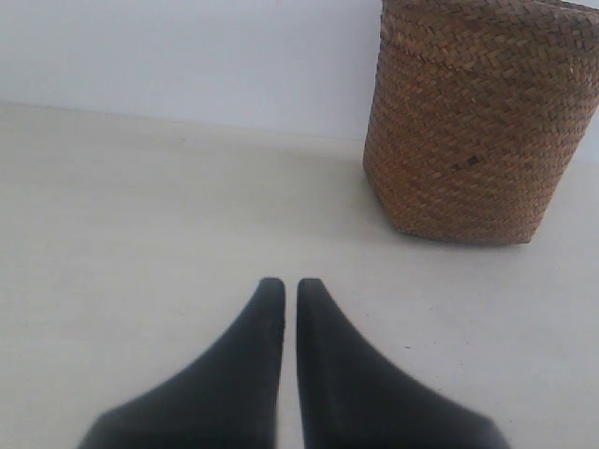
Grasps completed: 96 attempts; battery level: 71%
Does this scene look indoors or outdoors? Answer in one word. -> Indoors
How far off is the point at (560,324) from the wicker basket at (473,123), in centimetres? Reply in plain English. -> About 20 centimetres.
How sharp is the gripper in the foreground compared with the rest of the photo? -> The gripper is blurry, while the things farther away are clearer.
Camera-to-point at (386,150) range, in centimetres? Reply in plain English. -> It's roughly 51 centimetres from the lens.
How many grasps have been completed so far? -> 96 attempts
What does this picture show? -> A brown woven basket stands on a pale, flat surface near a light wall, with dark gripper fingers at the bottom edge.
